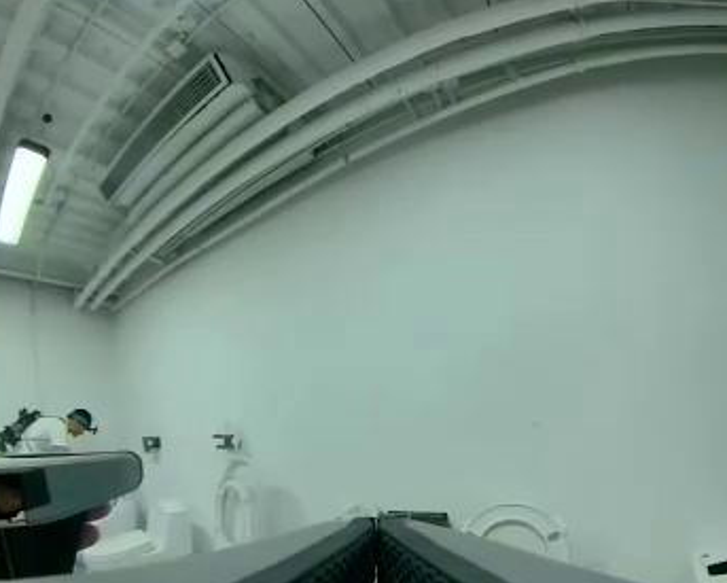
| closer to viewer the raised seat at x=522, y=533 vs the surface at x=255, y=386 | The raised seat at x=522, y=533 |
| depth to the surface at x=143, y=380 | 251 centimetres |
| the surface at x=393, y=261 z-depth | 152 centimetres |
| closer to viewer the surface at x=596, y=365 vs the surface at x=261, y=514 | The surface at x=596, y=365 |
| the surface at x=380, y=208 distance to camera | 164 centimetres |
